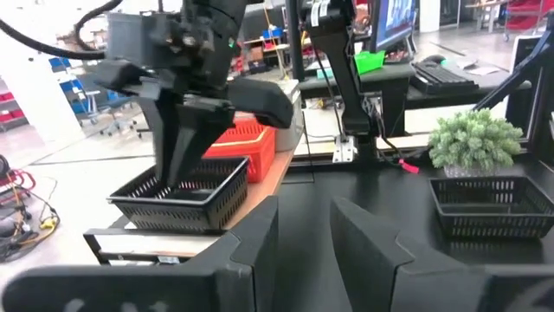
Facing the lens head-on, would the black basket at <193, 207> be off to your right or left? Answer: right
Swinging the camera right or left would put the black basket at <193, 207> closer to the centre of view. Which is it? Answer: left
